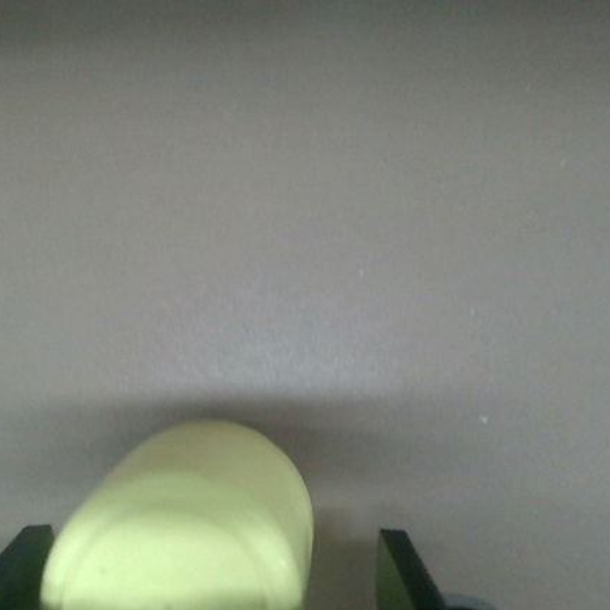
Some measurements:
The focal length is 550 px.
How close are the fingertips to the yellow cup, distance-wise?
[A] 3 cm
[B] 2 cm
[C] 8 cm
[D] 5 cm
D
